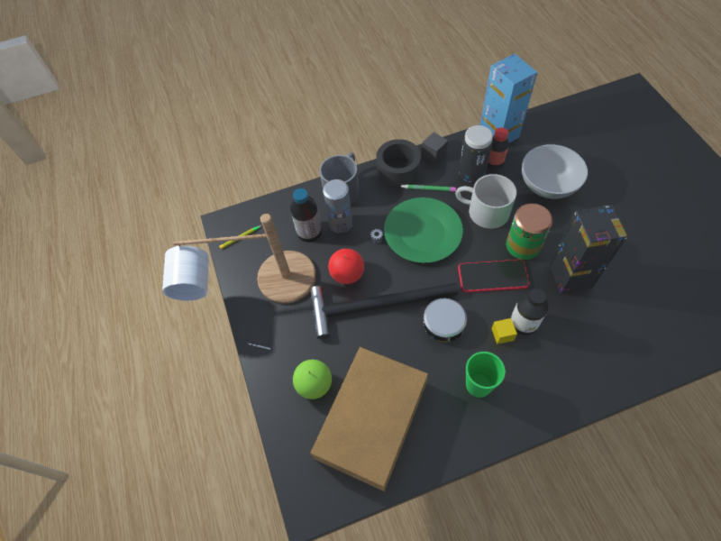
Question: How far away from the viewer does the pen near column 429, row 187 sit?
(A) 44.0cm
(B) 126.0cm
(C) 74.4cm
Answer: B

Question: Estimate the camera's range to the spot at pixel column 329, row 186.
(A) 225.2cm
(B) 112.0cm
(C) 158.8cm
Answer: B

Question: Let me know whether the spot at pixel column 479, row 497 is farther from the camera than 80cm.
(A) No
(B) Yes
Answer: B

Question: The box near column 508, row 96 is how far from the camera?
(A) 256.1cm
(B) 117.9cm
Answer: B

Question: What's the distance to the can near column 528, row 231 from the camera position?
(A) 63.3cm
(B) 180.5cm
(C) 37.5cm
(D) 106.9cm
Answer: D

